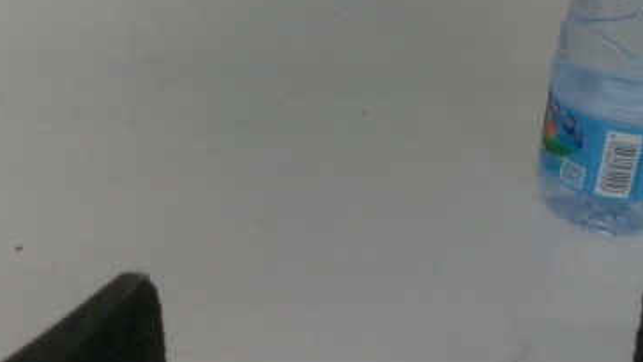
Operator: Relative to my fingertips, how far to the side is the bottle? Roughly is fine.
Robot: 101 millimetres to the right.
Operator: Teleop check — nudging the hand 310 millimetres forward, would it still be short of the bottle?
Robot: no
